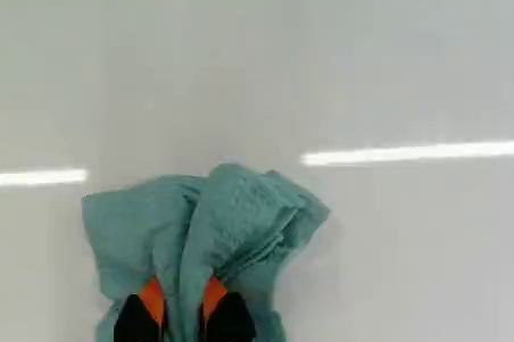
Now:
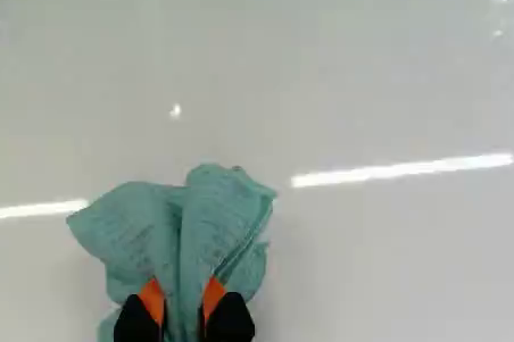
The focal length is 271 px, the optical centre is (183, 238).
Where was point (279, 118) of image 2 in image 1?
[357, 163]
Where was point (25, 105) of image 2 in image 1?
[3, 116]
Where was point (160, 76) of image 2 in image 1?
[192, 85]
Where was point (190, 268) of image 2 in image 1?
moved
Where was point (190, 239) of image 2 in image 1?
moved
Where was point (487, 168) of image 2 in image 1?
out of view
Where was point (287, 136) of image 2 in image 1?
[367, 192]
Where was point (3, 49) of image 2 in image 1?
out of view
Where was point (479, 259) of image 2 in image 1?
out of view
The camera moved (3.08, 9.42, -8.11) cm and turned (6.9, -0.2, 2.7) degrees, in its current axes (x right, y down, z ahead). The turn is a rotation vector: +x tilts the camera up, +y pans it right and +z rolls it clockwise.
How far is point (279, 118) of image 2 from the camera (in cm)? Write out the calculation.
Same point in image 1: (357, 163)
Lens distortion: small
Corrected for the turn = (357, 163) rotated by (-6.9, 0.2, -2.7) degrees = (351, 189)
Shift in x = 351 - 279 = 72 px
Pixels from centre = 351 - 183 = 168 px
Depth = (focal length · move right - pixels from centre · move ahead) / shift = (271 · 3.08 - 168 · (-8.11)) / 72 = (834.68 - (-1362.48)) / 72 = 2197.16 / 72 = 30.5 cm
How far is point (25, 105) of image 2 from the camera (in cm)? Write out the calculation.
Same point in image 1: (3, 116)
Lens distortion: small
Corrected for the turn = (3, 116) rotated by (-6.9, 0.2, -2.7) degrees = (8, 162)
Shift in y = 162 - 105 = 57 px
Pixels from centre = 162 - 238 = -76 px
Depth = (focal length · move down - pixels from centre · move ahead) / shift = (271 · 9.42 - (-76) · (-8.11)) / 57 = (2552.82 - 616.36) / 57 = 1936.46 / 57 = 34.0 cm
